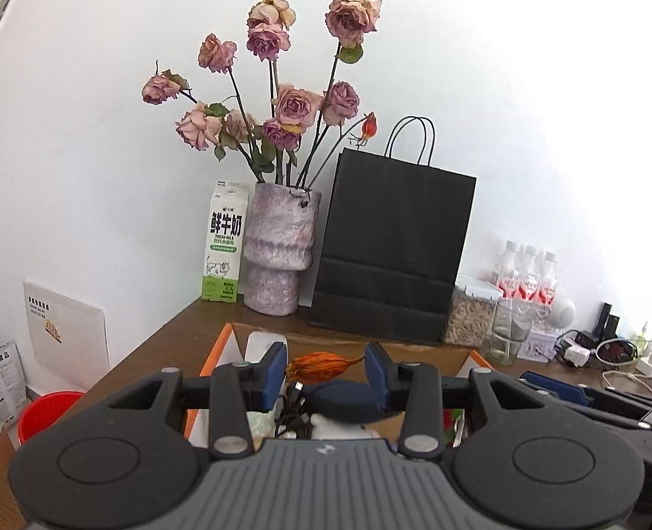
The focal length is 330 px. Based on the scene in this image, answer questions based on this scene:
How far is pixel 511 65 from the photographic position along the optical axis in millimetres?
582

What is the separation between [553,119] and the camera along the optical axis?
0.603 m

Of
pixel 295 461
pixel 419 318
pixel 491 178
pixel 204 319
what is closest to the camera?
pixel 295 461

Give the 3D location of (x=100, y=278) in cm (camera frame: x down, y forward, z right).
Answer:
(3.6, 74.1, -62.1)

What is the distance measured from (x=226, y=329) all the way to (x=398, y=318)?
34.9 centimetres

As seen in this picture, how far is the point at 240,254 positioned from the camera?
2.019 ft

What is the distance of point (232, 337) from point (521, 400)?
33.7 cm

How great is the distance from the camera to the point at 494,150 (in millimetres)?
631

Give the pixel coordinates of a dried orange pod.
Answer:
(319, 366)

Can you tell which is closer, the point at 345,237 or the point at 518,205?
the point at 345,237

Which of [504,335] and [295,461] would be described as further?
[504,335]

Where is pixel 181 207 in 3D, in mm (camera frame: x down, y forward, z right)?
(-134, 693, -334)

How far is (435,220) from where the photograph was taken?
1.846ft

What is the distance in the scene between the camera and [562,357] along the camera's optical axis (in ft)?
1.927

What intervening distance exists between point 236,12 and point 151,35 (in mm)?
241

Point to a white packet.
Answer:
(260,344)

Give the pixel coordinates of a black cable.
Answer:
[293, 410]

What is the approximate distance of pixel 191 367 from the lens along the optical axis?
388mm

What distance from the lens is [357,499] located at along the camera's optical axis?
0.043 meters

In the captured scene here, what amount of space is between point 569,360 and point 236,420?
78.7 centimetres
